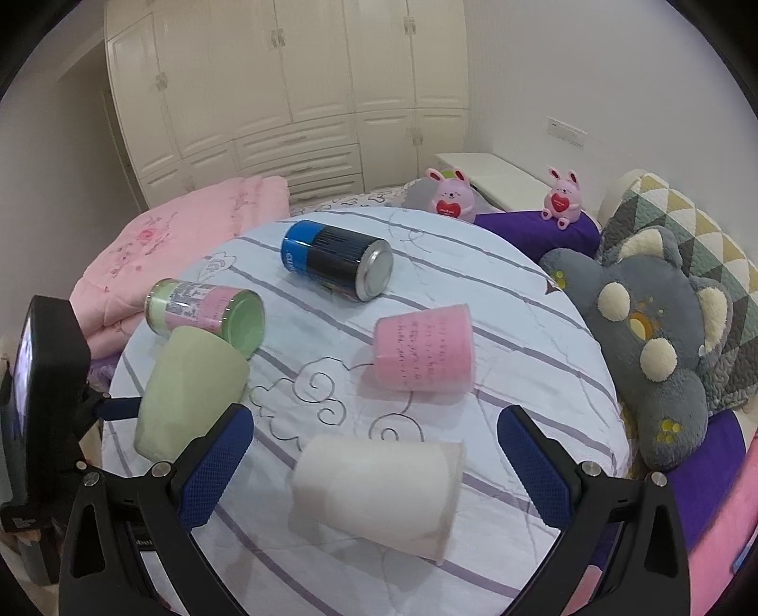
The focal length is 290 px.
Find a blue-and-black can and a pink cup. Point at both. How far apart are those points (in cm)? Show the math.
Blue-and-black can: at (339, 265), depth: about 26.7 cm
Pink cup: at (424, 348), depth: about 18.8 cm
Offset across the image: about 9.6 cm
Depth offset = 26.7 - 18.8 = 7.9 cm
Straight-line distance = sqrt(offset across the image^2 + depth offset^2) = sqrt(9.6^2 + 7.9^2) = 12.4 cm
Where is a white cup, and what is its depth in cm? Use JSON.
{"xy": [379, 493], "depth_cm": 11.9}
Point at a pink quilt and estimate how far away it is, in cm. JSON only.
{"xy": [190, 222], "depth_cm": 93.0}
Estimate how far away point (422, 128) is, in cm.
161.5
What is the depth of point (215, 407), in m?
0.181
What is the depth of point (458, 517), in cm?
15.2
